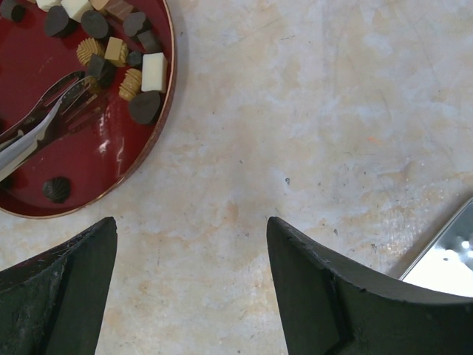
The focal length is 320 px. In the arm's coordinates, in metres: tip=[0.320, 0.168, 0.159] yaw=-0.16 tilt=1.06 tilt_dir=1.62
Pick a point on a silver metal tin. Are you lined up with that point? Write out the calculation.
Silver metal tin: at (462, 266)
Going straight down, the gripper lands at: (249, 226)
Error right in the picture ≈ 0.154 m
Error up in the picture ≈ -0.030 m
Picture right, in the arm's axes = (cos(yaw), sin(yaw)) = (cos(-0.16), sin(-0.16)) = (0.987, -0.159)
Picture up, in the arm's axes = (-sin(yaw), cos(yaw)) = (0.159, 0.987)
Move = error right · picture right + error up · picture up = 0.154 · (0.987, -0.159) + (-0.030) · (0.159, 0.987) = (0.147, -0.054) m
Goal = tip + move = (0.320, 0.168) + (0.147, -0.054) = (0.467, 0.114) m
Distance to move = √(0.147² + (-0.054)²) = 0.157 m
Lined up (within 0.02 m)? 0.157 ≥ 0.02, so no
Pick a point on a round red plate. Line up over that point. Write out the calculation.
Round red plate: at (97, 155)
Going straight down, the gripper lands at: (249, 226)
Error right in the picture ≈ -0.158 m
Error up in the picture ≈ 0.074 m
Picture right, in the arm's axes = (cos(yaw), sin(yaw)) = (cos(-0.16), sin(-0.16)) = (0.987, -0.159)
Picture up, in the arm's axes = (-sin(yaw), cos(yaw)) = (0.159, 0.987)
Move = error right · picture right + error up · picture up = -0.158 · (0.987, -0.159) + 0.074 · (0.159, 0.987) = (-0.144, 0.098) m
Goal = tip + move = (0.320, 0.168) + (-0.144, 0.098) = (0.176, 0.266) m
Distance to move = √((-0.144)² + 0.098²) = 0.174 m
Lined up before moving (within 0.02 m)? 0.174 ≥ 0.02, so no
